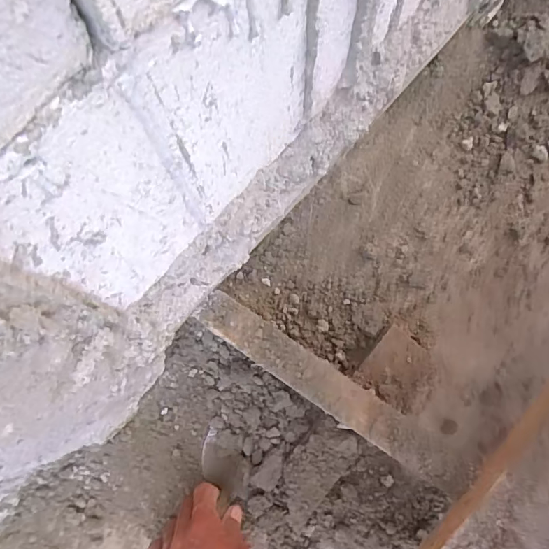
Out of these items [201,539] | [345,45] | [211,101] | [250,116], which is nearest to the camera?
[211,101]

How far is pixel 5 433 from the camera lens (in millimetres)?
251

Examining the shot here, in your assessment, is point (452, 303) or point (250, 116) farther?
point (452, 303)

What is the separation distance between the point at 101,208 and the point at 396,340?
365 millimetres

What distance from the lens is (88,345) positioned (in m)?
0.314

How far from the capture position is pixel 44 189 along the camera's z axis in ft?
0.640

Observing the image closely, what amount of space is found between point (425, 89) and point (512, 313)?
11.57 inches

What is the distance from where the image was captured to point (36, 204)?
0.653ft

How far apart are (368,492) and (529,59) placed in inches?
20.95

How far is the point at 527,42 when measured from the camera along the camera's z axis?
0.534m

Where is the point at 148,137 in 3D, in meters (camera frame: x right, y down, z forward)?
(-0.061, -0.066, 0.227)

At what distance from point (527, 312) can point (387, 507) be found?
28.8cm

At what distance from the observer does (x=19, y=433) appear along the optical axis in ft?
0.878

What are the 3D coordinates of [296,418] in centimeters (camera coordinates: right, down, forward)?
(2.4, 15.6, 49.5)

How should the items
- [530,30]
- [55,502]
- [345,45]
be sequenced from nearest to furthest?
1. [345,45]
2. [55,502]
3. [530,30]

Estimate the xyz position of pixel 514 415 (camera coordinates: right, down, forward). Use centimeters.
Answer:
(28.7, 16.8, 54.0)

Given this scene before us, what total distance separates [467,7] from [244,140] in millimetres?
302

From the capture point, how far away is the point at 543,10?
534mm

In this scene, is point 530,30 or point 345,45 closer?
point 345,45

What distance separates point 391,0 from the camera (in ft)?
1.128

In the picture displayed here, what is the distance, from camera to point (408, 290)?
0.554 m

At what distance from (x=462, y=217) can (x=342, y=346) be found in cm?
22.3

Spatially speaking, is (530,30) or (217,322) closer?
(217,322)
